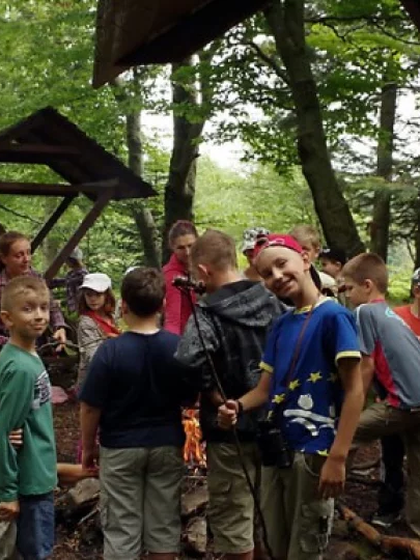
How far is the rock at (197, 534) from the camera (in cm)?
474.2
